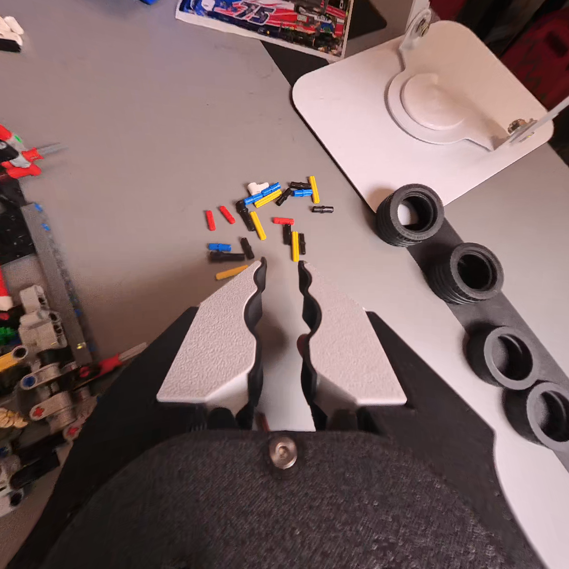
Please tell me the depth of the point at <27, 296> as seen from the camera.
A: 0.277 m B: 0.145 m C: 0.529 m
=> B
Compute the depth of the point at <340, 19> in camera coordinates.
A: 0.352 m B: 0.244 m
=> B
Which is farther out, the point at <135, 310> or the point at <534, 92>?
A: the point at <534, 92> B: the point at <135, 310>
=> A
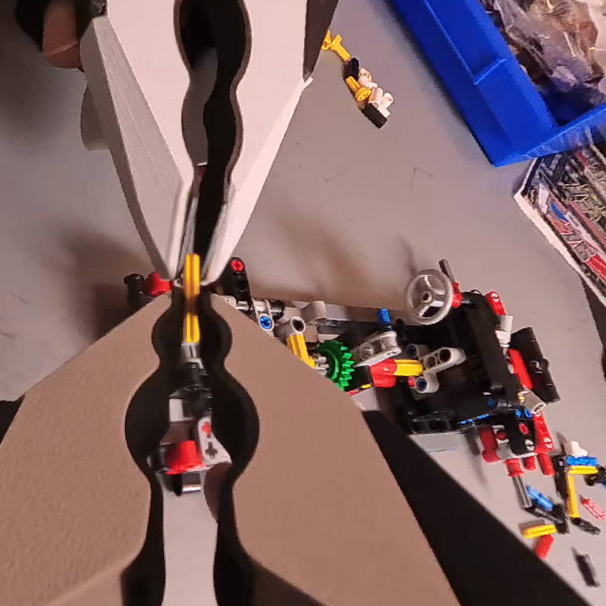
Please tell me the depth of the point at <466, 303> as seen from the camera.
A: 0.276 m B: 0.063 m C: 0.030 m D: 0.132 m
=> A
Compute the depth of the point at <325, 239> in camera coordinates.
A: 0.313 m B: 0.176 m C: 0.098 m D: 0.055 m
=> A
Which is farther out, the point at <249, 381> or the point at <71, 170>?
A: the point at <249, 381> B: the point at <71, 170>
=> B
